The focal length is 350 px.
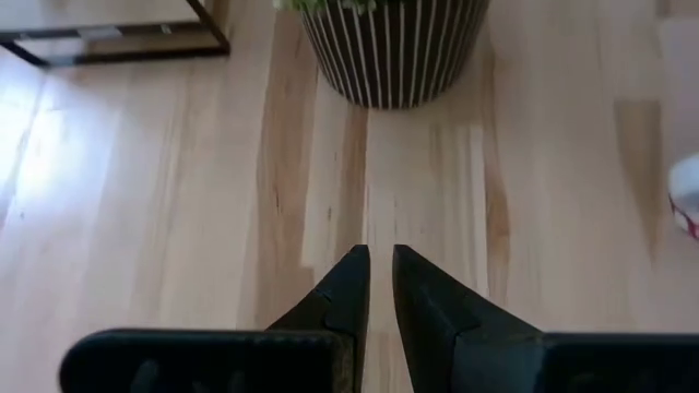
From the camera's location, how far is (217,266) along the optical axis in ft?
0.883

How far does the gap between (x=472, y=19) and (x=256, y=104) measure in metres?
0.180

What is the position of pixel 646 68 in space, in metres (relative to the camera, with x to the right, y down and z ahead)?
(0.222, -0.099, 0.264)

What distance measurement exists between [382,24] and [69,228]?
29.9cm

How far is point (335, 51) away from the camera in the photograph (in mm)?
224

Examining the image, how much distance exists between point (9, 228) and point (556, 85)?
46.6 centimetres

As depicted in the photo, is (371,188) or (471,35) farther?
(371,188)

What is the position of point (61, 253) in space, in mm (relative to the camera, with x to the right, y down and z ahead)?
(-240, 44, 288)

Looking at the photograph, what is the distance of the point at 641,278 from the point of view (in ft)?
0.756

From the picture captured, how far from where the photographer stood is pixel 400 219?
260mm

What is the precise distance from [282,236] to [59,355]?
19.3 centimetres

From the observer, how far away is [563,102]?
266 millimetres

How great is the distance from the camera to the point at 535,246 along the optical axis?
0.799 ft

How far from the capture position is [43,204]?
0.302 metres

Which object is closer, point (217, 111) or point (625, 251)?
point (625, 251)

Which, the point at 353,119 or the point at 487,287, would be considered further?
the point at 353,119

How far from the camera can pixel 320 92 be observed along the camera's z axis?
11.60 inches

